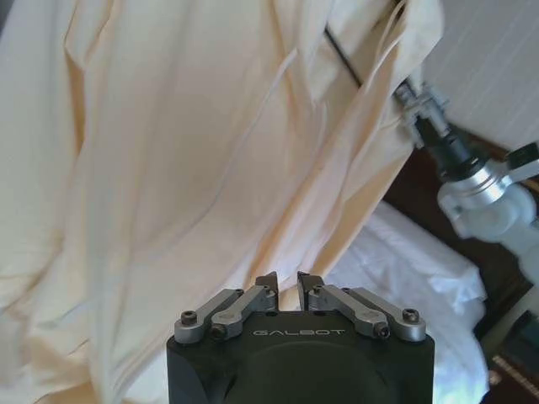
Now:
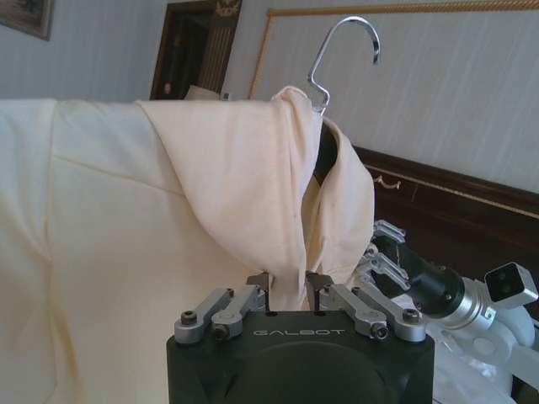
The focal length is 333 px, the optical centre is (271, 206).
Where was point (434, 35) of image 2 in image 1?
out of view
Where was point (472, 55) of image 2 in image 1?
out of view
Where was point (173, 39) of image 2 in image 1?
out of view
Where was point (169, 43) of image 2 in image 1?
out of view
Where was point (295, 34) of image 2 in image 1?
out of view
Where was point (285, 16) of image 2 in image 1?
out of view
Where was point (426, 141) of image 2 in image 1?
[464, 99]
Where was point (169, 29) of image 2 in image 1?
out of view
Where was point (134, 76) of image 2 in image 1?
out of view
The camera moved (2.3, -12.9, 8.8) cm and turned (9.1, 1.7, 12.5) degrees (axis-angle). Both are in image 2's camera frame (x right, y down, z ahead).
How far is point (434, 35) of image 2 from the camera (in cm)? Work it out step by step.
In image 1: out of view, so can't triangulate
Depth by eye ≈ 164.4 cm
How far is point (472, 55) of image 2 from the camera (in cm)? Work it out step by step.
In image 1: out of view, so can't triangulate
Depth by eye ≈ 153.8 cm
